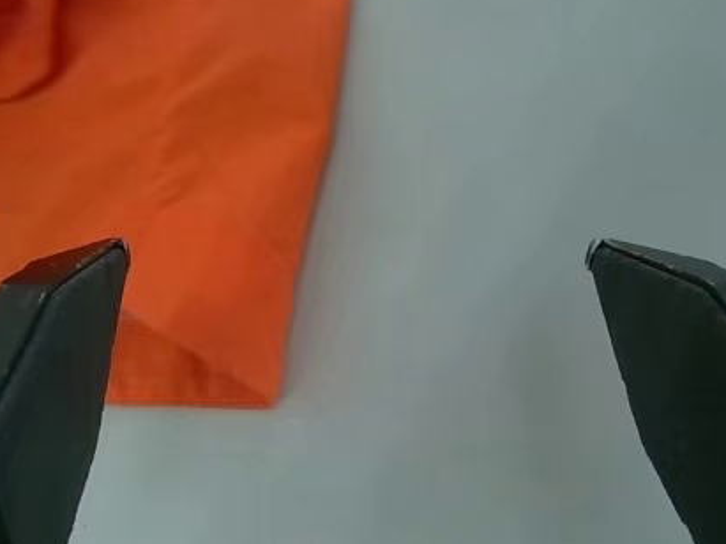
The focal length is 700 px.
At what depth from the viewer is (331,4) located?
0.17 meters

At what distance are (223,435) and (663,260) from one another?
0.333 ft

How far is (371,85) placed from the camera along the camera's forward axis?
16.9 cm

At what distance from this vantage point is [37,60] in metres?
0.18

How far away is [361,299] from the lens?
15.6 centimetres

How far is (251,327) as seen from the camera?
156 millimetres

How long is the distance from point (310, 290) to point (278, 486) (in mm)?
43

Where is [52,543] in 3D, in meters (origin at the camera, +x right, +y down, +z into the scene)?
(-0.033, 0.029, 0.071)

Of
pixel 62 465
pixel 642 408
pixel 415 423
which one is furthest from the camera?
pixel 415 423

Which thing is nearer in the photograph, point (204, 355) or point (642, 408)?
point (642, 408)

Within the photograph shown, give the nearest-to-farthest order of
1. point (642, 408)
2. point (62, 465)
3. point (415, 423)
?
point (62, 465), point (642, 408), point (415, 423)

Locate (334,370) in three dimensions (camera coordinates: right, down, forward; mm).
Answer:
(-7, 21, 154)

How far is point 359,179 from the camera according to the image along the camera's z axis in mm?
163

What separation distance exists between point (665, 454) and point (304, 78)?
11.4 cm

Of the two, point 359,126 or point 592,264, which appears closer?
point 592,264

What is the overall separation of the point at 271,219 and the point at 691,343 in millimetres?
97

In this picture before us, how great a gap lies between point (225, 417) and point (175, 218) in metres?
0.05

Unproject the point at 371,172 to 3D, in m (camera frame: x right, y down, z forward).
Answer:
(0.002, -0.024, 0.163)

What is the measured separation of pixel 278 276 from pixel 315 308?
0.01m

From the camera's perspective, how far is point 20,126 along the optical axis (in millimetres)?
185

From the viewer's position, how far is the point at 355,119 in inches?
6.60

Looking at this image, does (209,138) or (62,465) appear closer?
(62,465)

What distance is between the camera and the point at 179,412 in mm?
159
